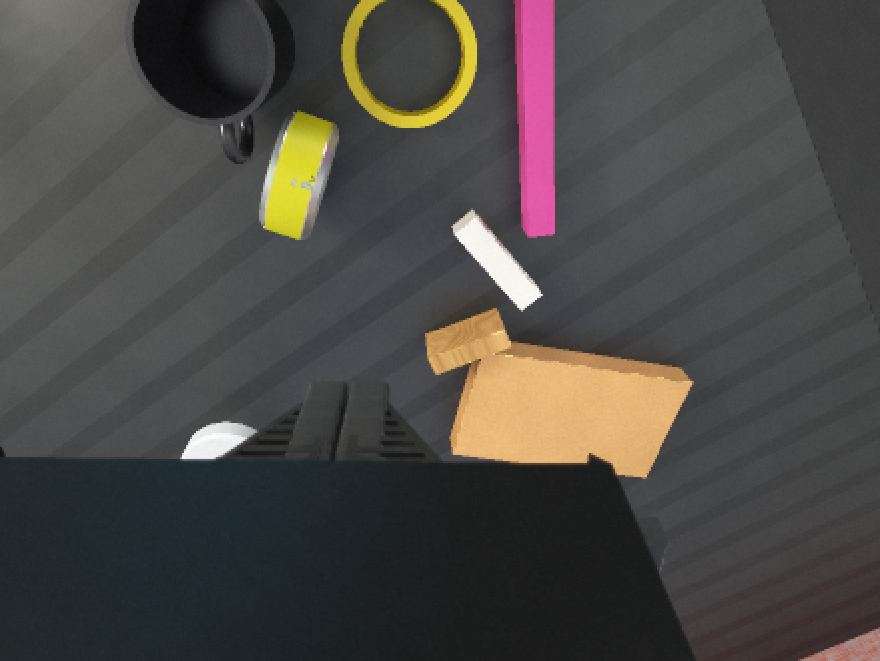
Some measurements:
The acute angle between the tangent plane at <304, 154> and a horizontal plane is 36°.
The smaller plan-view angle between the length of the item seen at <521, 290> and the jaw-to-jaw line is 49°.
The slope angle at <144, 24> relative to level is 89°.
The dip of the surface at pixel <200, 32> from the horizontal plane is 0°.
